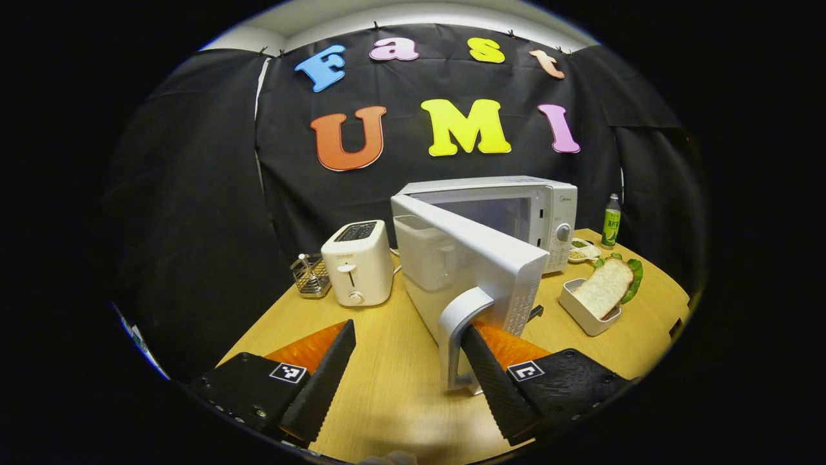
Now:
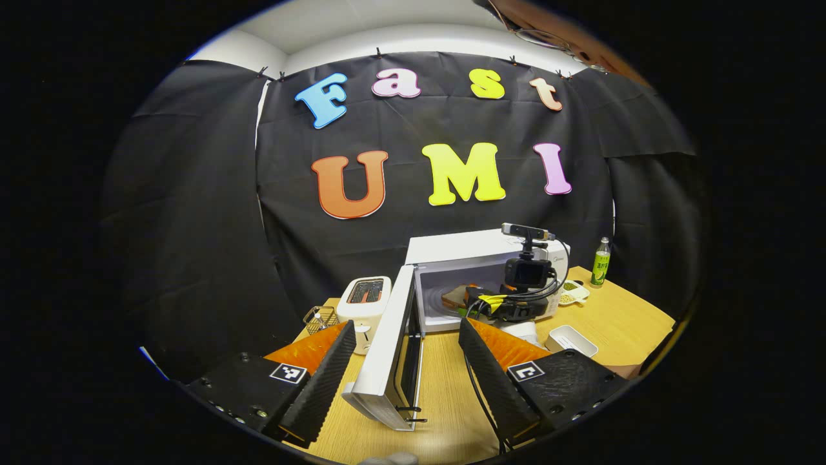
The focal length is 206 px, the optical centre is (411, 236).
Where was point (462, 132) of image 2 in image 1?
[462, 89]
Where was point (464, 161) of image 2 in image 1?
[466, 115]
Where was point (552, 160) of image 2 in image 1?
[558, 120]
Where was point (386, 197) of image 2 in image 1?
[385, 148]
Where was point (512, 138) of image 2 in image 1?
[515, 98]
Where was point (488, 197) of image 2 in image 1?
[492, 150]
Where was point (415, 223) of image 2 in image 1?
[414, 173]
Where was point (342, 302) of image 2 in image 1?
[329, 241]
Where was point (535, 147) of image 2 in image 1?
[540, 107]
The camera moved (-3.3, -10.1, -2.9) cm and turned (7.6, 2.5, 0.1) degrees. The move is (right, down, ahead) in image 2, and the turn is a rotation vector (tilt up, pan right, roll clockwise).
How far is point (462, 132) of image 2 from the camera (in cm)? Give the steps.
Same point in image 1: (462, 89)
Lens distortion: too large to triangulate
Estimated depth ~ 75.3 cm
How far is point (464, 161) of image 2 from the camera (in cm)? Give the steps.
Same point in image 1: (466, 115)
Lens distortion: too large to triangulate
Estimated depth ~ 77.2 cm
